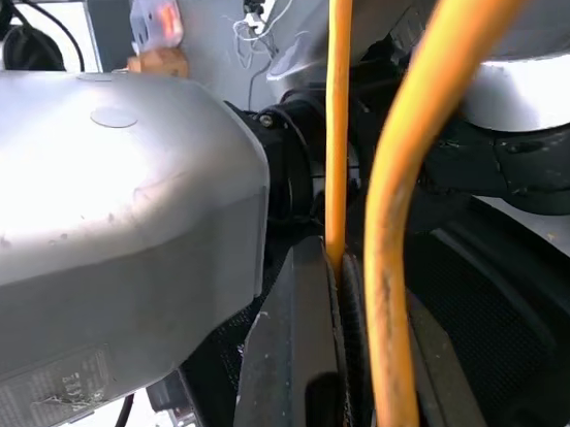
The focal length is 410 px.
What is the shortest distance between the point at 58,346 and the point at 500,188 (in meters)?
0.234

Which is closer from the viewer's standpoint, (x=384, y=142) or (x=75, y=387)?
(x=384, y=142)

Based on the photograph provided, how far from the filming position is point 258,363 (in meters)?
0.065

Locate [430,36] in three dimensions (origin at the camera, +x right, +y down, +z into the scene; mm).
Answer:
(20, -24, 54)

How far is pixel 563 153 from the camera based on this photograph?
0.201 m

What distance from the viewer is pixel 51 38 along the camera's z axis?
1.171 ft

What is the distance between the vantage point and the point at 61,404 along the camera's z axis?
13.7 cm

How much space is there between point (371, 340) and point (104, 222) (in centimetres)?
8.6

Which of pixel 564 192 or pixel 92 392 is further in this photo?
pixel 564 192

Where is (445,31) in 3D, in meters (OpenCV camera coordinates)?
(0.021, -0.024, 0.052)

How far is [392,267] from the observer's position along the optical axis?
0.063 meters

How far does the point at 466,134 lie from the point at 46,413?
23.8 cm

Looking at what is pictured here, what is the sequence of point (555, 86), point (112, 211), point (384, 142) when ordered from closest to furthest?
point (384, 142), point (112, 211), point (555, 86)

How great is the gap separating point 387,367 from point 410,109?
0.038 metres

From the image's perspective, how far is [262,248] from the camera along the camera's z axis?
169 millimetres

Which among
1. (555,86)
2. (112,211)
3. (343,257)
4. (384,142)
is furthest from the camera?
(555,86)

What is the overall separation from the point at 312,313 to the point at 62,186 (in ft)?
0.293

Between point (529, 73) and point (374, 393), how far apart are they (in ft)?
0.628

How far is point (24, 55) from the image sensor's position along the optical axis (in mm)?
338

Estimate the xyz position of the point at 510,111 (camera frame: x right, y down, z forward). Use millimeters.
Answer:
(116, -52, 207)

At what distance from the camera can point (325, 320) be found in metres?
0.068

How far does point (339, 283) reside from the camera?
84 mm

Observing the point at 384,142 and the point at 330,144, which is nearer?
the point at 384,142
